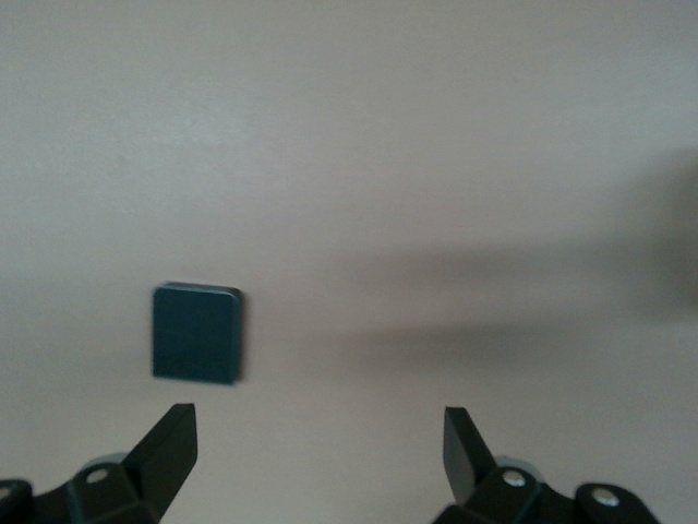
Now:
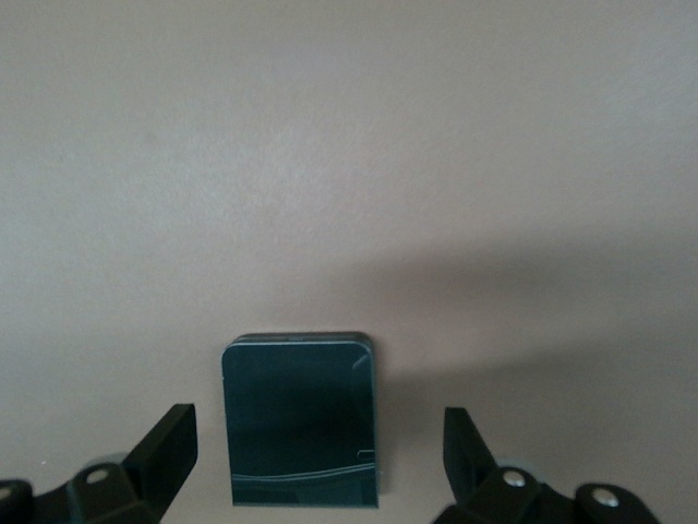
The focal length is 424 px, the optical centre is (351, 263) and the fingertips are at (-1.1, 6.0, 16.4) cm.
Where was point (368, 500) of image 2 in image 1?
[227, 382]
